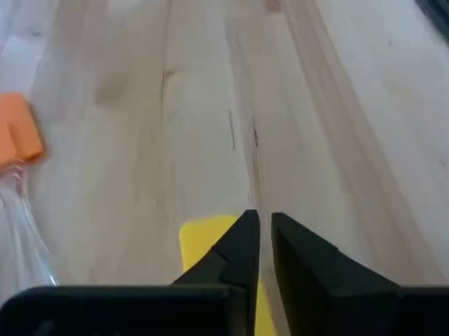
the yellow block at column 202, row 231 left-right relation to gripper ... left
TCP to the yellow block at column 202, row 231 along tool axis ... 2cm
